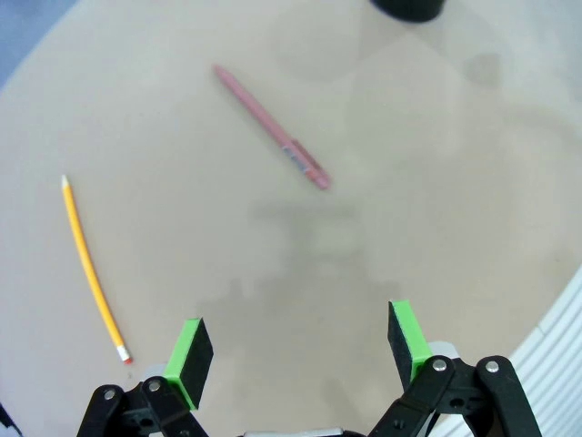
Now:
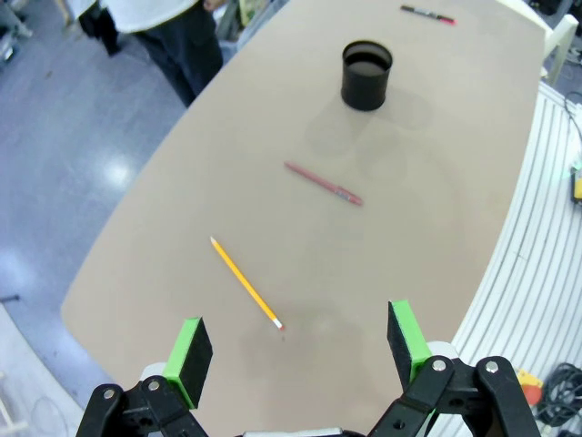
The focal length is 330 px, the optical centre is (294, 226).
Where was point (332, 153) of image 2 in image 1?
[307, 72]
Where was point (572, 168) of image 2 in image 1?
out of view
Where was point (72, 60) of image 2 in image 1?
out of view
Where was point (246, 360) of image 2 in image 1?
[82, 378]
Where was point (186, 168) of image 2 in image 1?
[75, 54]
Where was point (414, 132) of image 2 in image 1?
[472, 86]
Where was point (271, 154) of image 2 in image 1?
[198, 49]
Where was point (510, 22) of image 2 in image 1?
out of view
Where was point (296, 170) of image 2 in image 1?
[227, 87]
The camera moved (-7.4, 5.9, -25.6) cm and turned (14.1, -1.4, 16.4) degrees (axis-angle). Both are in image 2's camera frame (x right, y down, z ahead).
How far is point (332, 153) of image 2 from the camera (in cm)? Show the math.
Same point in image 1: (307, 72)
Lens distortion: too large to triangulate
Depth by eye ≈ 53.8 cm
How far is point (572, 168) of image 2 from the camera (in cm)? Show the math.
Same point in image 1: out of view, so can't triangulate
Depth by eye ≈ 60.5 cm
